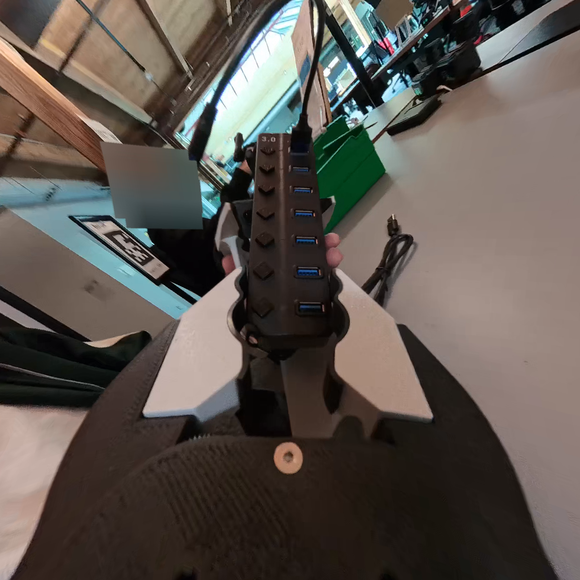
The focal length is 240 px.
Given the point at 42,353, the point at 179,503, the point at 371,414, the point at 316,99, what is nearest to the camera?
the point at 179,503

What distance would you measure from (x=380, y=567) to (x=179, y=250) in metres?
1.112

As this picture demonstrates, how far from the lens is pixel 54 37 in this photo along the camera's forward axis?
8.881 feet

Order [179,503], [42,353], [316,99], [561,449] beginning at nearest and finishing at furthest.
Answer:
[179,503]
[561,449]
[42,353]
[316,99]

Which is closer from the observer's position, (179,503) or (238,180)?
(179,503)

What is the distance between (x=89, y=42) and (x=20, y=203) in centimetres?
226.0

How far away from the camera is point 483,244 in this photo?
21.3 centimetres

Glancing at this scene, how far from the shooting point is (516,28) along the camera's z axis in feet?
1.594

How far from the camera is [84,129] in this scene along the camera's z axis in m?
1.521

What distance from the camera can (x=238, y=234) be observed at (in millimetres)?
194

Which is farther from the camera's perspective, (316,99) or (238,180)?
(316,99)

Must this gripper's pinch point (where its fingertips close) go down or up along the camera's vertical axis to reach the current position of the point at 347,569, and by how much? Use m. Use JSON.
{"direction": "down", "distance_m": 0.057}

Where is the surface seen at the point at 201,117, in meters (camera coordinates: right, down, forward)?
(-0.060, -0.117, 0.164)

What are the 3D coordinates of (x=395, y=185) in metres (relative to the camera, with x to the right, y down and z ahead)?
(0.184, -0.181, 0.423)

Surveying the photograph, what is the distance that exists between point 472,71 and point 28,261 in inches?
196.77

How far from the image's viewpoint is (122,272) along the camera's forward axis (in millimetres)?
3941

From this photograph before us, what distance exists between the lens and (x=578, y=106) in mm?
236

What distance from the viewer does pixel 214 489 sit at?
4.5 centimetres

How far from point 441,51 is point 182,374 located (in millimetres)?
823

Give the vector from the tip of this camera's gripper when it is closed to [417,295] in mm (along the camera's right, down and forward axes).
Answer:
(121, 19, 77)

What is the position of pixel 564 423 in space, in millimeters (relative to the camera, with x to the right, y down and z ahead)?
(130, 63, 115)

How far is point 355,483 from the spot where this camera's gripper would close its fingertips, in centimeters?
11.9

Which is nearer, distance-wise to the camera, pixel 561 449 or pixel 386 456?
pixel 386 456

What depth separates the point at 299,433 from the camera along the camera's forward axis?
0.227 metres

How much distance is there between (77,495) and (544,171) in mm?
349

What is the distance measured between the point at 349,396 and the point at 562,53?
20.92 inches

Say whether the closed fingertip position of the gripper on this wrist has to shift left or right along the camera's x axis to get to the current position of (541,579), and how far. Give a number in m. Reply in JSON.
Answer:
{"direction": "right", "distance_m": 0.040}
